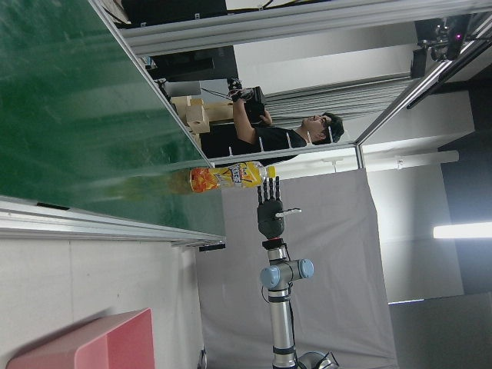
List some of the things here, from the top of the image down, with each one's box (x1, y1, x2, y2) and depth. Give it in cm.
1. black camera: [411, 15, 471, 78]; 86.4 cm
2. yellow drink bottle: [190, 161, 275, 193]; 100.5 cm
3. gray curtain: [196, 170, 397, 369]; 174.3 cm
4. pink plastic bin: [7, 308, 155, 369]; 77.4 cm

